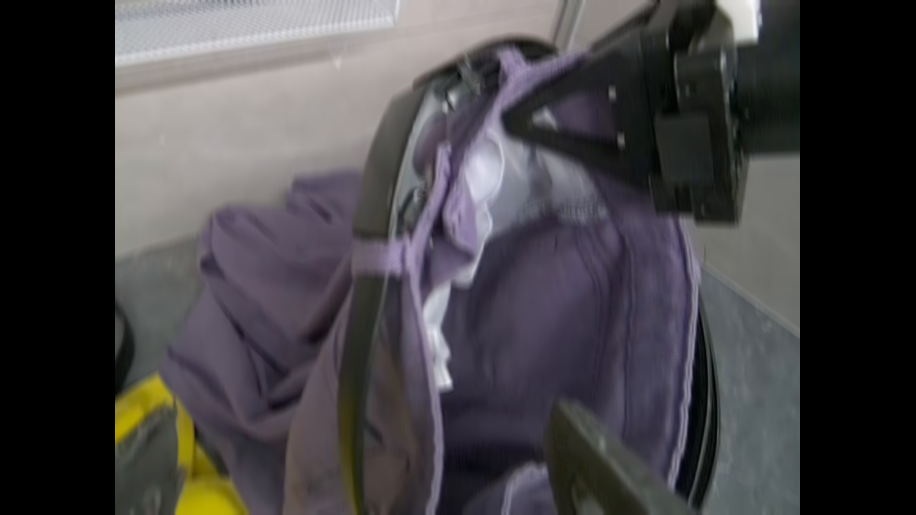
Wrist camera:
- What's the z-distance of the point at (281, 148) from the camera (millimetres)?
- approximately 583 millimeters
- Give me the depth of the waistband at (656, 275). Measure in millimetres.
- approximately 240 millimeters
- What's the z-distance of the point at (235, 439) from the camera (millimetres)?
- approximately 379 millimeters
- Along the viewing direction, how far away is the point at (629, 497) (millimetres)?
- approximately 76 millimeters
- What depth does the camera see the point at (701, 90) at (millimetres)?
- approximately 160 millimeters
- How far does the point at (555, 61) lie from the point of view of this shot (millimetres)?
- approximately 198 millimeters
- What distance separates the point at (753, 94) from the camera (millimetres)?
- approximately 169 millimeters
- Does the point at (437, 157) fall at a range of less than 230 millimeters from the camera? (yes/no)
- yes
